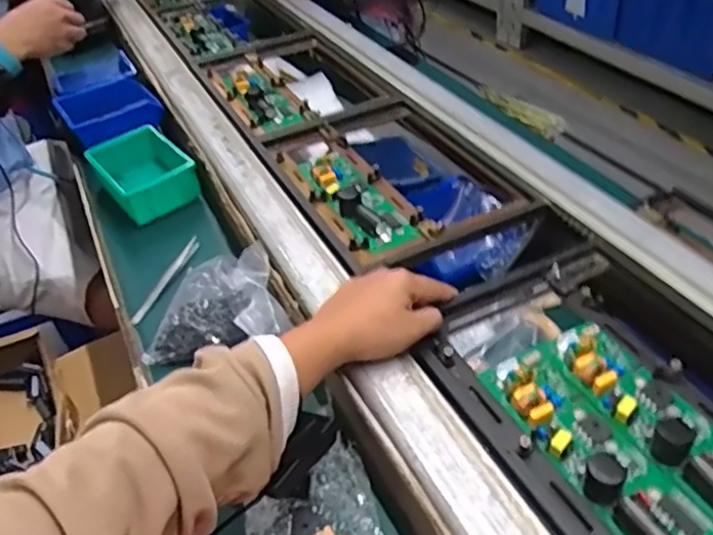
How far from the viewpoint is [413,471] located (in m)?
0.434

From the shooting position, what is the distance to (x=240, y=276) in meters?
0.614

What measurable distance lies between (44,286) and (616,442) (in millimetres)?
943

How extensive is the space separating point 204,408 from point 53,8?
2.909 ft

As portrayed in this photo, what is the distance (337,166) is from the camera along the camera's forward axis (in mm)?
772

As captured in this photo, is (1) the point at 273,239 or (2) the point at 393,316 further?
(1) the point at 273,239

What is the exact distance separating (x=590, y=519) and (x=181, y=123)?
2.344 feet

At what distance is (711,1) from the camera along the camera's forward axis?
2213 millimetres

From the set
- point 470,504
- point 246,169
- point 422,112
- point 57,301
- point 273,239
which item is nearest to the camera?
point 470,504

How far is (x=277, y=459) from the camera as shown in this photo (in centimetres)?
42.7

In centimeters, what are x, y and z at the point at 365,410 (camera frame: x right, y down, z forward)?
(0.6, 10.6, 48.4)

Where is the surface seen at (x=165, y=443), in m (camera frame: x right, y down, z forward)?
(-0.108, 0.099, 0.370)

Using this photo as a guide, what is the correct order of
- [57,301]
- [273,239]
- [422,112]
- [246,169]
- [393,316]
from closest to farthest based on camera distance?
[393,316] < [273,239] < [246,169] < [422,112] < [57,301]

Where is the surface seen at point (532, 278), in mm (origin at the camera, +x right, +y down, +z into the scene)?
(159, 10, 593)

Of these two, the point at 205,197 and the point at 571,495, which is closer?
the point at 571,495

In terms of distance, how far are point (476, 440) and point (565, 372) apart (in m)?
0.097

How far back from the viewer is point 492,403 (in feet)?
1.594

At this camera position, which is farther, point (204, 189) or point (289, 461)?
point (204, 189)

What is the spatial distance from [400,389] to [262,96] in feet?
1.877

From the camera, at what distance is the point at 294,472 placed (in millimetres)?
452

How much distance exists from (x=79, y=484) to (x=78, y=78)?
3.220 ft

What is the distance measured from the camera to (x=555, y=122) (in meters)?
1.520

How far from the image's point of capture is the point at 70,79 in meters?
1.160
